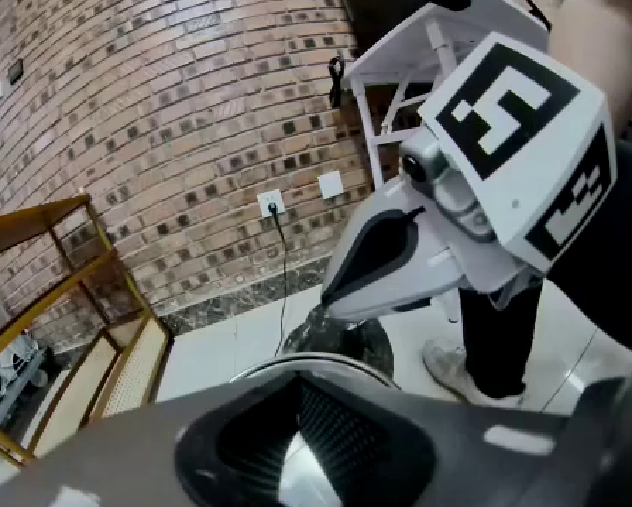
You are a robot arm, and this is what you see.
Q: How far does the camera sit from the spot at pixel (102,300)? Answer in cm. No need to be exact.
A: Roughly 65 centimeters.
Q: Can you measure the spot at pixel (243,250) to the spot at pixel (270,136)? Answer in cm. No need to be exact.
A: Around 43 centimeters.
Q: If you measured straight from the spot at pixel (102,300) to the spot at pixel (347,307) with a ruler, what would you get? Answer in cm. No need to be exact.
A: It's about 108 centimeters.
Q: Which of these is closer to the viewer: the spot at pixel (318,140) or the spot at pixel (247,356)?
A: Pretty sure it's the spot at pixel (247,356).
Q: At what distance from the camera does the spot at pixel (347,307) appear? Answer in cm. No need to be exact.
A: It's roughly 15 centimeters from the lens.
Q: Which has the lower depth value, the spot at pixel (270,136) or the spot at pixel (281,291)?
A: The spot at pixel (270,136), I think.
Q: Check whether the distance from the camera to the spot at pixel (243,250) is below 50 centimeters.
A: Nope.
